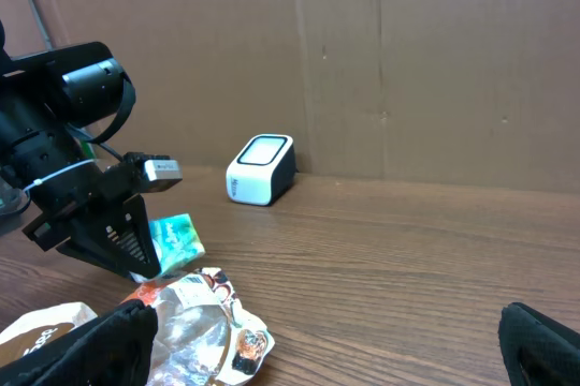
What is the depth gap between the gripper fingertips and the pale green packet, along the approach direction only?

22.6 cm

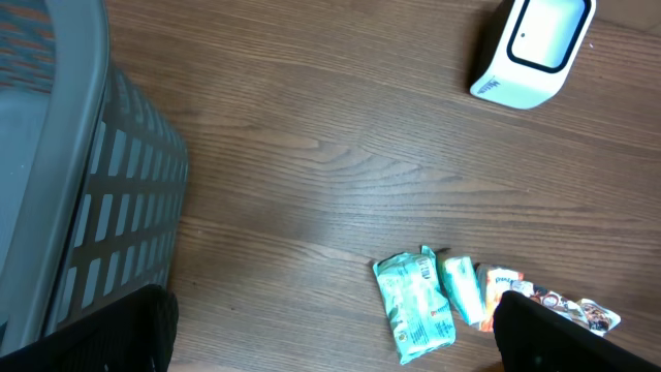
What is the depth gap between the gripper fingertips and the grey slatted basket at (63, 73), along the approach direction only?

5.6 cm

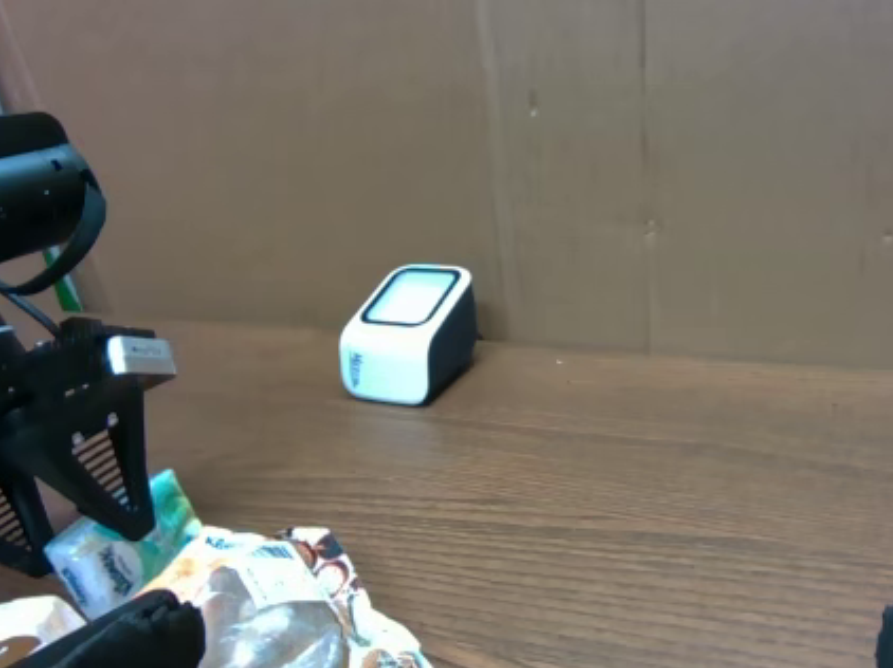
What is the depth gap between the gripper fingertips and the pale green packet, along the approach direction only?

18.9 cm

